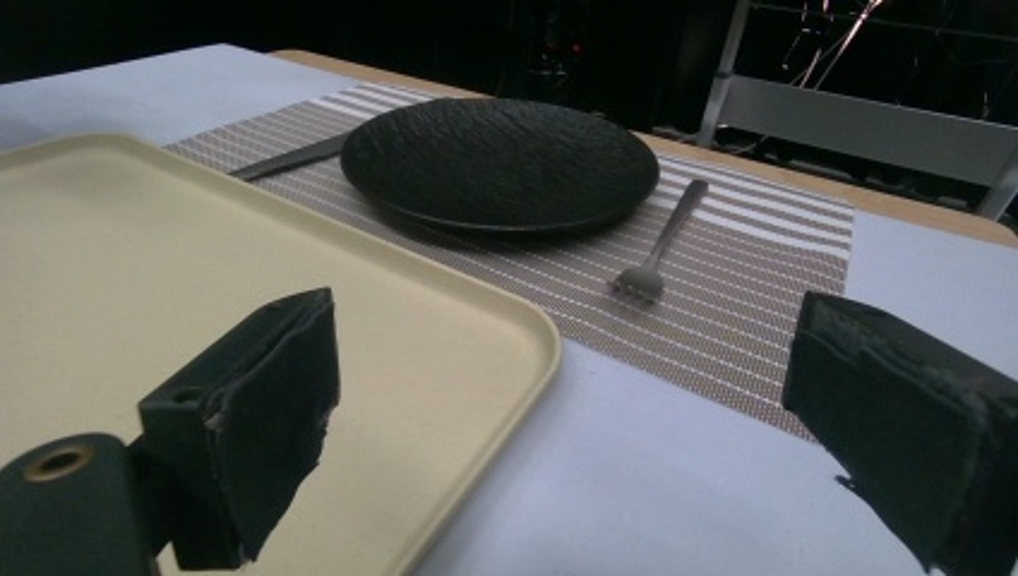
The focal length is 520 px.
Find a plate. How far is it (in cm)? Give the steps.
Position in the image: (481, 164)
Edges: (342, 165), (656, 165)
Size in pixels = 656 - 342 = 314 px
Physical size ≈ 20.1 cm
Depth = focal length × physical size / size in pixels = 520 × 20.1 / 314 = 33.3 cm
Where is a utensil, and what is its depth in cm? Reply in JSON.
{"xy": [327, 150], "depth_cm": 38.7}
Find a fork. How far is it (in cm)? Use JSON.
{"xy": [637, 282], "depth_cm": 27.4}
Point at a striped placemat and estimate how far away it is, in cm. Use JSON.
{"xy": [762, 246], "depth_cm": 31.2}
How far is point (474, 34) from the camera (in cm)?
149.3
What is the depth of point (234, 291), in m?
0.249
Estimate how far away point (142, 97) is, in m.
0.462
